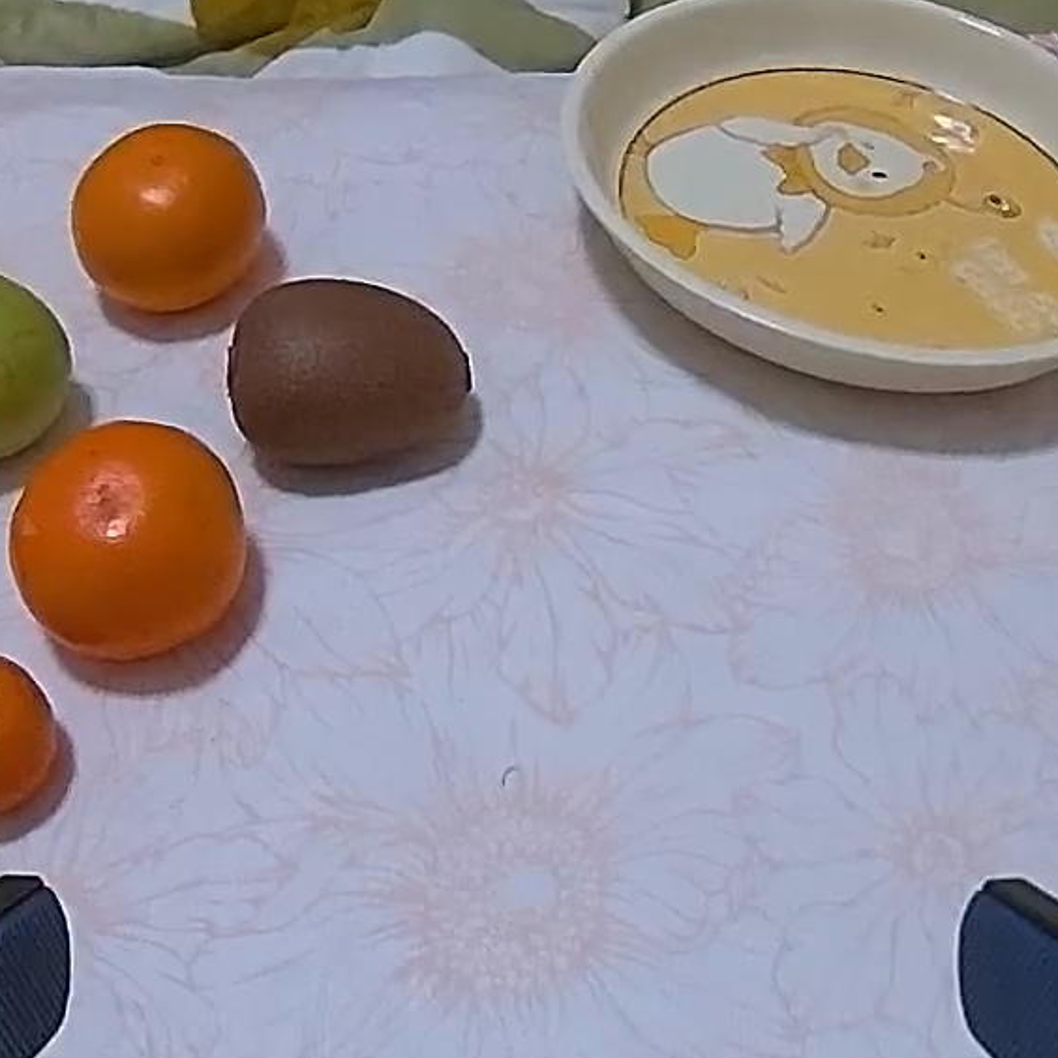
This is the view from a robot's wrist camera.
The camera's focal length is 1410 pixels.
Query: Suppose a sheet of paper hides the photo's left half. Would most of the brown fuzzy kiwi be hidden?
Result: yes
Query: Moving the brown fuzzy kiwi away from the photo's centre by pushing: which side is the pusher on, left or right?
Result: right
